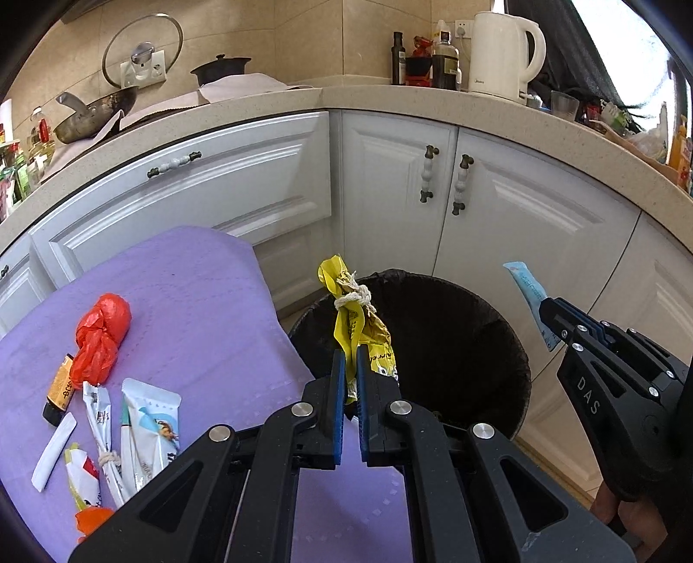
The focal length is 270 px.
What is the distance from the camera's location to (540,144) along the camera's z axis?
25.7 centimetres

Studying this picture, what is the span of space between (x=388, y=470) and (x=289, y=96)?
2.293 feet

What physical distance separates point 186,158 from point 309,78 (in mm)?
623

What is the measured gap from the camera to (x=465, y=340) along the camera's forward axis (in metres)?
0.34

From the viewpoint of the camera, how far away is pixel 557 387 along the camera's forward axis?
0.41 meters

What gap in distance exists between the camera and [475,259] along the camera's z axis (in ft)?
1.58

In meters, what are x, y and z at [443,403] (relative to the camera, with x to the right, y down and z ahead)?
(0.146, 0.175, 0.369)

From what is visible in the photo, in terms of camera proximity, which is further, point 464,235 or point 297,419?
point 464,235

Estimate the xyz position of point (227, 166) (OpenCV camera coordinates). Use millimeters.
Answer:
(-267, -269, 489)

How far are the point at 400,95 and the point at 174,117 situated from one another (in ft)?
1.50

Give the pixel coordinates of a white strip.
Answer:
(54,451)

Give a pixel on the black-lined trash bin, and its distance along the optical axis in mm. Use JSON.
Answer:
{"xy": [490, 329], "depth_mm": 299}

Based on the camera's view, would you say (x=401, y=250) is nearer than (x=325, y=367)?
No

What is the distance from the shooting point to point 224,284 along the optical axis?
227 millimetres

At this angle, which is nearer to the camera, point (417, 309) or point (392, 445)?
point (392, 445)

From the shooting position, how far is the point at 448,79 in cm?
55.8

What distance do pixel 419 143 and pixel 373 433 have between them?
1.714ft

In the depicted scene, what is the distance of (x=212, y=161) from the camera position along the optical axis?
46.0 centimetres

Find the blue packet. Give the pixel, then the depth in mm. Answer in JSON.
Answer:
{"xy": [526, 286], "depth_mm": 169}

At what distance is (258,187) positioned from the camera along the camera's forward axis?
567mm

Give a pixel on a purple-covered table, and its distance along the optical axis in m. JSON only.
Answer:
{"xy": [195, 303], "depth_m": 0.207}

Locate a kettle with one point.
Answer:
(498, 48)

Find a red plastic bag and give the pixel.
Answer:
(102, 334)
